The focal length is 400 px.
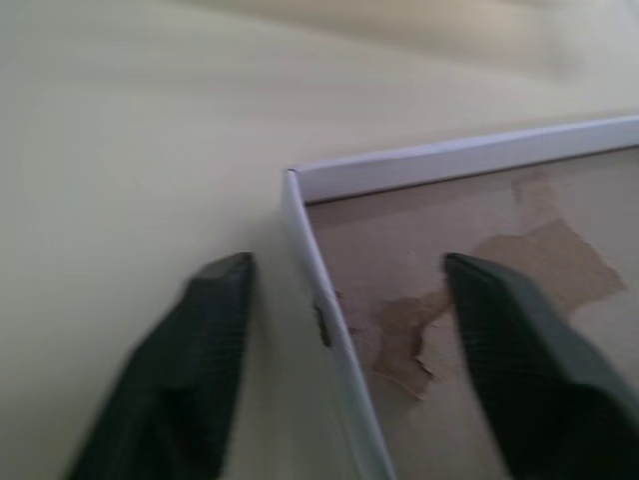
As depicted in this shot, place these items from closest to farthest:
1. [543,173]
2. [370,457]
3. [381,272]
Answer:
[370,457] → [381,272] → [543,173]

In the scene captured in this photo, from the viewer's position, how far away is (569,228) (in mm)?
150

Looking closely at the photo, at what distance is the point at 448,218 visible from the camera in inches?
5.26

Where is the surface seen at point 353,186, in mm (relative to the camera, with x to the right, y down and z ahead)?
(12, -16, 117)

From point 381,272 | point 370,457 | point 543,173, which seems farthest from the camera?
point 543,173

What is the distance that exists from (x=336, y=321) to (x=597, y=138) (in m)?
0.142

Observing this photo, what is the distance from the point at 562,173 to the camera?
0.160 metres

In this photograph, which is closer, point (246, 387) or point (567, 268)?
point (246, 387)

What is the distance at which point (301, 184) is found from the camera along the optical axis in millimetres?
108

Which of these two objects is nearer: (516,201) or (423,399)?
(423,399)

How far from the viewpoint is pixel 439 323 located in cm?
11.2

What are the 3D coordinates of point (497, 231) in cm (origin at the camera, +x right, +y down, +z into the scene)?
(6.5, -0.3, 13.9)

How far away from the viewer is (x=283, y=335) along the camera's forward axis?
9.7cm

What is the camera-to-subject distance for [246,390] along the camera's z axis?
0.089 metres

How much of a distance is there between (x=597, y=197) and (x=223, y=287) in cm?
16.0

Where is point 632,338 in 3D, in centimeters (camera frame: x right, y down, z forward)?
(11.1, 3.5, 13.6)

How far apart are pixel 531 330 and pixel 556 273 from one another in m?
0.091

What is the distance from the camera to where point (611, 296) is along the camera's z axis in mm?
141

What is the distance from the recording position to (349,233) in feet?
0.381

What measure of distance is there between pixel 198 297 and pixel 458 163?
99 mm

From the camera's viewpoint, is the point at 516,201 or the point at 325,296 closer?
the point at 325,296

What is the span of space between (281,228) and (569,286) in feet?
0.349

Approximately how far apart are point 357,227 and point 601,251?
102 mm
